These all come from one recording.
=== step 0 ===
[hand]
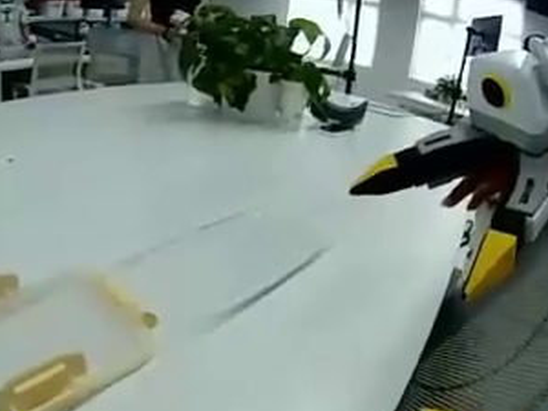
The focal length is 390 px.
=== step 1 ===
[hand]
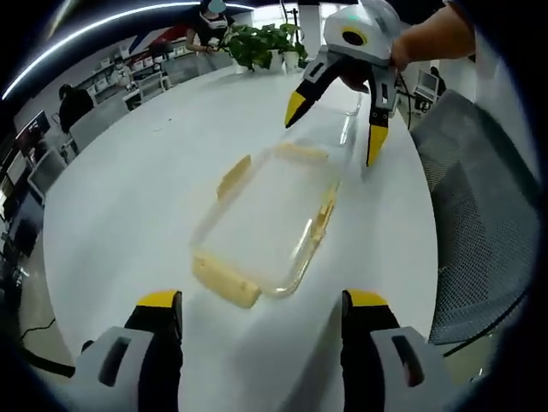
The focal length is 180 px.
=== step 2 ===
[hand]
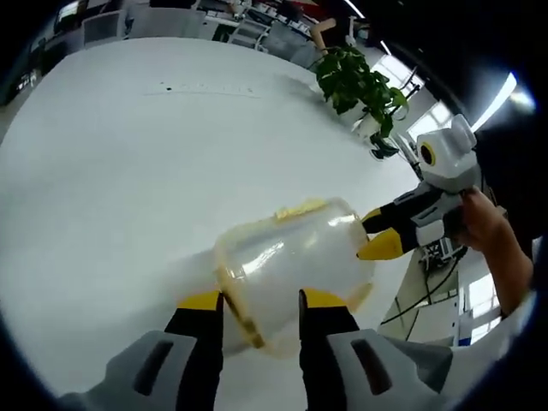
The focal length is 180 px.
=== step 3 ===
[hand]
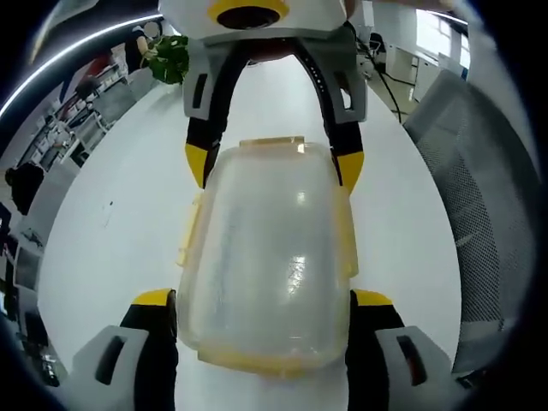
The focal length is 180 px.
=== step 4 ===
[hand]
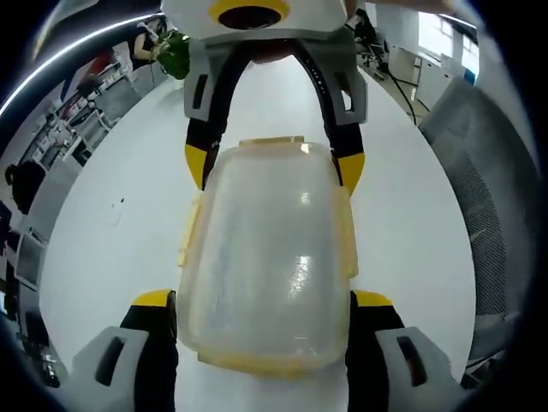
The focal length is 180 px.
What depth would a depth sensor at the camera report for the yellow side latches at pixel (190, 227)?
14.2 centimeters
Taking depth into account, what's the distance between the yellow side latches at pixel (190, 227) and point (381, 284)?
18.5 centimeters
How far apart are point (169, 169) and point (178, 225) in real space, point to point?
12.6 centimeters
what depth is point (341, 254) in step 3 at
13.2 centimeters
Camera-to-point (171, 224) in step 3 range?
21.9 centimeters
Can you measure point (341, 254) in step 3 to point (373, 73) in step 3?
374.3 centimeters
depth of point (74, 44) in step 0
253.2 centimeters
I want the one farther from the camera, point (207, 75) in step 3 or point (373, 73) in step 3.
point (373, 73) in step 3
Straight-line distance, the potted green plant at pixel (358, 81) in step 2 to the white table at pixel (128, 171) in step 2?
62.9 centimeters
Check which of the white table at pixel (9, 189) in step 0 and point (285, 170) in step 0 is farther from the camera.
point (285, 170) in step 0
